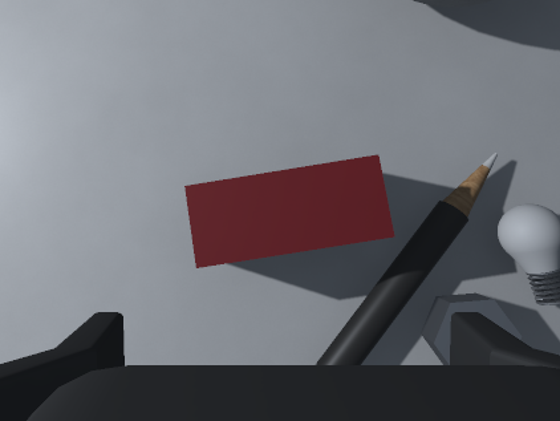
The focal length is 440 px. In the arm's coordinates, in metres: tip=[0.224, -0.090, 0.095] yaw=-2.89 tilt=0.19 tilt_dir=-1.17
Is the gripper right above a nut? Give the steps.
Nut: pixel (462, 302)
Going straight down, the gripper lands at: (278, 284)
Gap right in the picture ≈ 0.078 m
Gap up in the picture ≈ -0.005 m
Picture right, in the arm's axes = (cos(yaw), sin(yaw)) = (cos(-2.89), sin(-2.89)) = (-0.969, -0.249)
Picture up, in the arm's axes = (-sin(yaw), cos(yaw)) = (0.249, -0.969)
Move = gap right · picture right + gap up · picture up = 0.078 · (-0.969, -0.249) + (-0.005) · (0.249, -0.969) = (-0.077, -0.015) m
New position = tip + move = (0.224, -0.090) + (-0.077, -0.015) = (0.147, -0.105) m
Distance to move = √((-0.077)² + (-0.015)²) = 0.078 m
Lined up (within 0.02 m)? 0.078 ≥ 0.02, so no
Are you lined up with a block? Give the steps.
Block: pixel (288, 211)
Going straight down, the gripper lands at: (278, 284)
Gap right in the picture ≈ 0.003 m
Gap up in the picture ≈ 0.033 m
Picture right, in the arm's axes = (cos(yaw), sin(yaw)) = (cos(-2.89), sin(-2.89)) = (-0.969, -0.249)
Picture up, in the arm's axes = (-sin(yaw), cos(yaw)) = (0.249, -0.969)
Move = gap right · picture right + gap up · picture up = 0.003 · (-0.969, -0.249) + 0.033 · (0.249, -0.969) = (0.005, -0.033) m
New position = tip + move = (0.224, -0.090) + (0.005, -0.033) = (0.229, -0.123) m
Distance to move = √(0.005² + (-0.033)²) = 0.033 m
Lined up (within 0.02 m)? 0.033 ≥ 0.02, so no
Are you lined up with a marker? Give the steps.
Marker: pixel (406, 272)
Going straight down, the gripper lands at: (278, 284)
Gap right in the picture ≈ 0.057 m
Gap up in the picture ≈ 0.007 m
Picture right, in the arm's axes = (cos(yaw), sin(yaw)) = (cos(-2.89), sin(-2.89)) = (-0.969, -0.249)
Picture up, in the arm's axes = (-sin(yaw), cos(yaw)) = (0.249, -0.969)
Move = gap right · picture right + gap up · picture up = 0.057 · (-0.969, -0.249) + 0.007 · (0.249, -0.969) = (-0.053, -0.021) m
New position = tip + move = (0.224, -0.090) + (-0.053, -0.021) = (0.171, -0.111) m
Distance to move = √((-0.053)² + (-0.021)²) = 0.057 m
Lined up (within 0.02 m)? 0.057 ≥ 0.02, so no
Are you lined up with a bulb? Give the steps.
Bulb: pixel (538, 250)
Going straight down, the gripper lands at: (278, 284)
Gap right in the picture ≈ 0.108 m
Gap up in the picture ≈ 0.018 m
Picture right, in the arm's axes = (cos(yaw), sin(yaw)) = (cos(-2.89), sin(-2.89)) = (-0.969, -0.249)
Picture up, in the arm's axes = (-sin(yaw), cos(yaw)) = (0.249, -0.969)
Move = gap right · picture right + gap up · picture up = 0.108 · (-0.969, -0.249) + 0.018 · (0.249, -0.969) = (-0.100, -0.044) m
New position = tip + move = (0.224, -0.090) + (-0.100, -0.044) = (0.124, -0.134) m
Distance to move = √((-0.100)² + (-0.044)²) = 0.109 m
Lined up (within 0.02 m)? 0.109 ≥ 0.02, so no
